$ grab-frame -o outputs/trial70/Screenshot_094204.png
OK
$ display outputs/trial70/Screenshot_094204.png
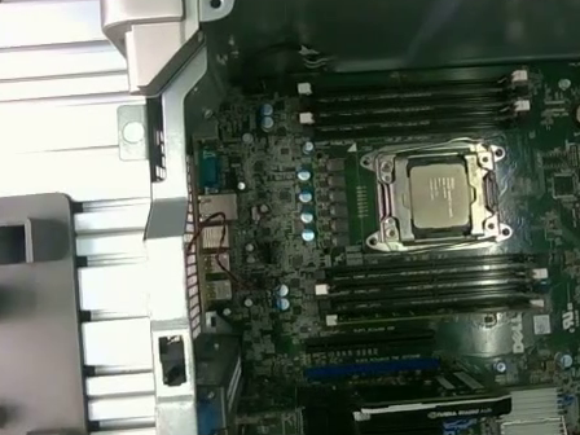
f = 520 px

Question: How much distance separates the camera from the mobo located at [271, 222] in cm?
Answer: 35.7

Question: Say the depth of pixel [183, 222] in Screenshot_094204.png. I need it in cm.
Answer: 21.2

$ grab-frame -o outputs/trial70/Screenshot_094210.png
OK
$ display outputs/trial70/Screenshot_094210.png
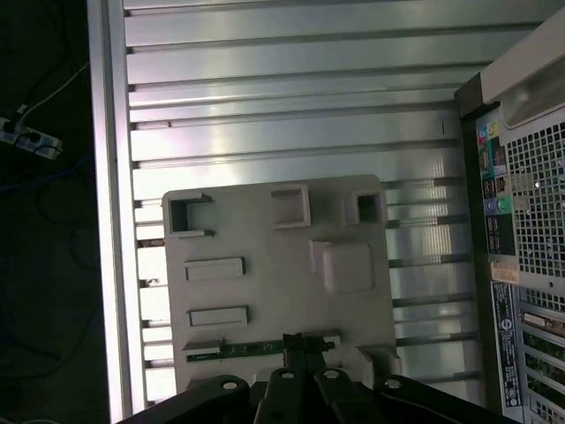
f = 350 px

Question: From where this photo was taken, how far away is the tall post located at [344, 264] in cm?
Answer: 20.6

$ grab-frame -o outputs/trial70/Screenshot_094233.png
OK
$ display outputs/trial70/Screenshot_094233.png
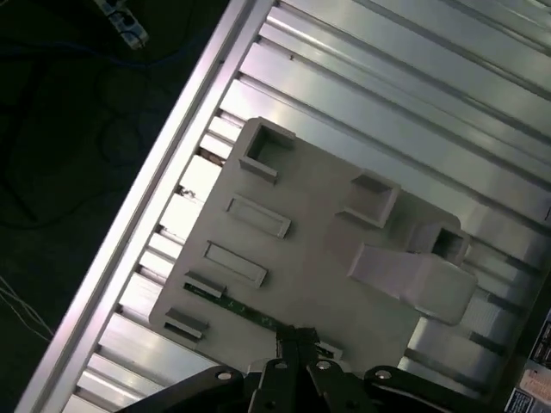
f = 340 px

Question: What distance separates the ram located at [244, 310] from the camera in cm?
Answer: 28.9

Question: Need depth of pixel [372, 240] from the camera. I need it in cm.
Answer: 30.5

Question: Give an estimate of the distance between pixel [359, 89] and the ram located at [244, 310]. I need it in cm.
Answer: 22.7

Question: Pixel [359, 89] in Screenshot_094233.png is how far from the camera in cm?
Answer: 32.0

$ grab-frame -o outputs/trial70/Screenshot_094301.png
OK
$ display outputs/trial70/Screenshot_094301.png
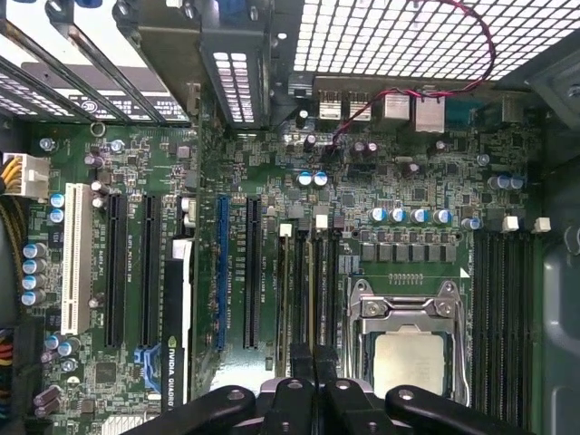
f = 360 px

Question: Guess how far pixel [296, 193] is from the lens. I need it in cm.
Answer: 22.2

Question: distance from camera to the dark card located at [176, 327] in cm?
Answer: 14.9

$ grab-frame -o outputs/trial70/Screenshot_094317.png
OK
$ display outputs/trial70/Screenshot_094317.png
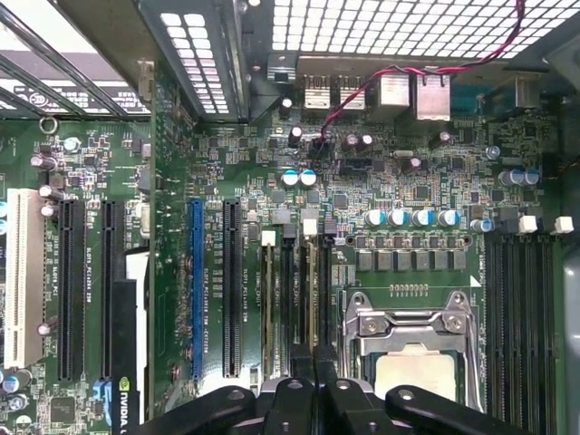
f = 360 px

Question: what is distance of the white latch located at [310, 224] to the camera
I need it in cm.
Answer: 17.6

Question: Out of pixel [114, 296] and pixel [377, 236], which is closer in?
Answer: pixel [114, 296]

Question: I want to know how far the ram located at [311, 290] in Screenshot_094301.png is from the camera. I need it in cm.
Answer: 21.5

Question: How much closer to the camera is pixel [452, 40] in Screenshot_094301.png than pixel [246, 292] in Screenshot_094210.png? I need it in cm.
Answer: 18.9

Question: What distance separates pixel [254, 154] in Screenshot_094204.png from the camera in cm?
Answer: 35.9

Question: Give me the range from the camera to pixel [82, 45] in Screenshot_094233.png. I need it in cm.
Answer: 112.3

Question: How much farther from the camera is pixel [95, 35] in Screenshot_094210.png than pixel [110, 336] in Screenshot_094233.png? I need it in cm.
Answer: 5.1

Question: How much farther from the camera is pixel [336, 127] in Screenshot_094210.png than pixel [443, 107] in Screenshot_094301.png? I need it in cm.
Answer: 15.8

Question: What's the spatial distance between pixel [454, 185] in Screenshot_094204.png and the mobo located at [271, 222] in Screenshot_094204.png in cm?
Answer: 12.9

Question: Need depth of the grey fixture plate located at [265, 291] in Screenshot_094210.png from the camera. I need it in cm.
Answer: 34.1

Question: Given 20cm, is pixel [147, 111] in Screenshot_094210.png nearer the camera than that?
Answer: no

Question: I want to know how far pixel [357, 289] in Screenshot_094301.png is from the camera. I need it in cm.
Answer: 22.2

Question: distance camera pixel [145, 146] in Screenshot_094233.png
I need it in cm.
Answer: 113.1

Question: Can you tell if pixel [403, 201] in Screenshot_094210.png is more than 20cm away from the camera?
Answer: yes

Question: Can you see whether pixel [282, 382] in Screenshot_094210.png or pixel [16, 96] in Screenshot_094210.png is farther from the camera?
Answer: pixel [16, 96] in Screenshot_094210.png

